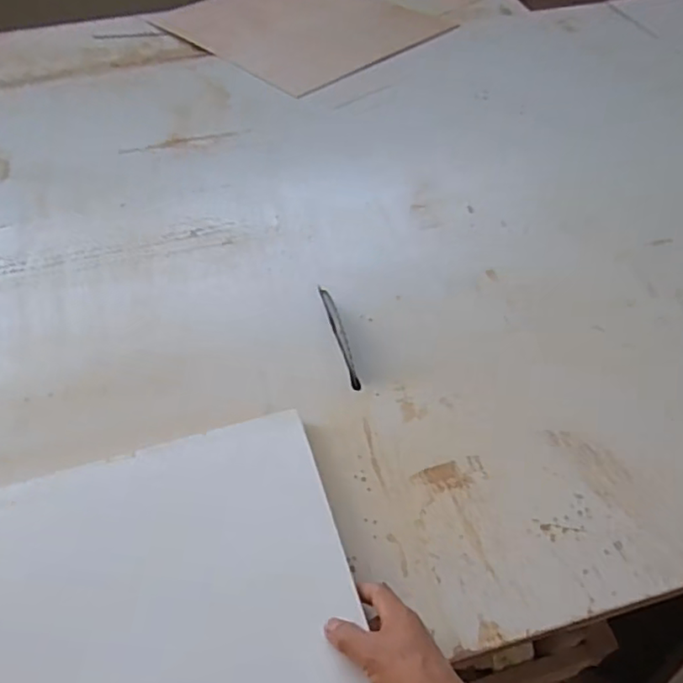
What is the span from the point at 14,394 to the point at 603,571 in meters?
0.655

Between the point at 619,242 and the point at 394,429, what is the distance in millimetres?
436

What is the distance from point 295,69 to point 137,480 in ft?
4.371

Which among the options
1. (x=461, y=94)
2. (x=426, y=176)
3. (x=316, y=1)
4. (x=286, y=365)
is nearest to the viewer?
(x=286, y=365)

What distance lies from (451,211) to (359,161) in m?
0.213

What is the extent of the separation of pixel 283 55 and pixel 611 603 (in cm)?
149.4

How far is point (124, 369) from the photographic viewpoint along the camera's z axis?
725 mm

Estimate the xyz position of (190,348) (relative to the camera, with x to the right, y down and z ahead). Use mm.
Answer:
(-189, 9, 745)

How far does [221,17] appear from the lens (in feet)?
4.926

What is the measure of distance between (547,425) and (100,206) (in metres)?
0.725

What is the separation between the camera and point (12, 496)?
0.590m

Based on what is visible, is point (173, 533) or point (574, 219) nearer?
point (173, 533)

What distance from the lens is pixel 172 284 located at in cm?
81.7

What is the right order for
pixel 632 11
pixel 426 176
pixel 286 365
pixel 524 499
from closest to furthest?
pixel 524 499
pixel 286 365
pixel 426 176
pixel 632 11

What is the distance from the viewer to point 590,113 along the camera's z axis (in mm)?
1056

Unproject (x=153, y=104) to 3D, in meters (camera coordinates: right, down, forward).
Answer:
(-0.350, -0.441, 1.111)

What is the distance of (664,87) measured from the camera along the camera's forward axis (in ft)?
3.511

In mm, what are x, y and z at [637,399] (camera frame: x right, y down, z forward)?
(330, 65, 663)

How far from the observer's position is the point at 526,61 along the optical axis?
116.0 cm

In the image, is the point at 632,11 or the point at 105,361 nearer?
the point at 105,361

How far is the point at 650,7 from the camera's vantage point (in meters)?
1.267

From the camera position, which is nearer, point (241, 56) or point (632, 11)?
point (632, 11)

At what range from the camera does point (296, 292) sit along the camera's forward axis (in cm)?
79.0
